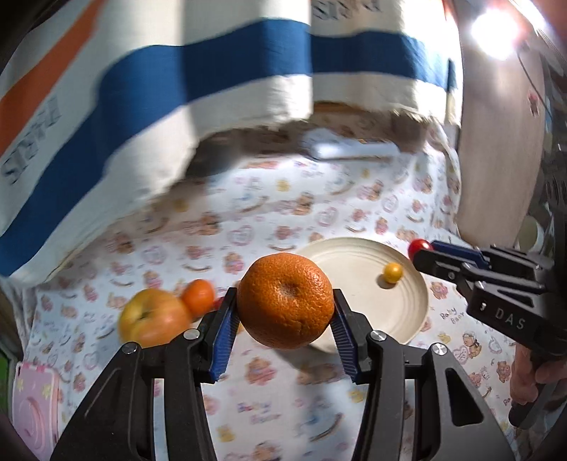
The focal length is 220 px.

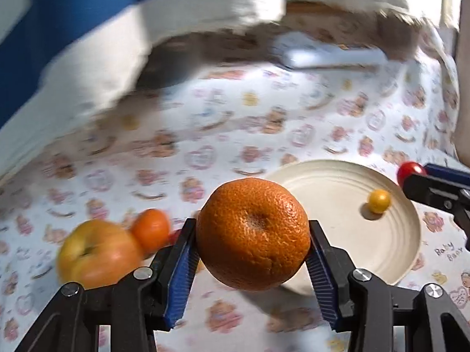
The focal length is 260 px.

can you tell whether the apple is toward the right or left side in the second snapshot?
Left
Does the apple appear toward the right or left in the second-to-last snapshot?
Left
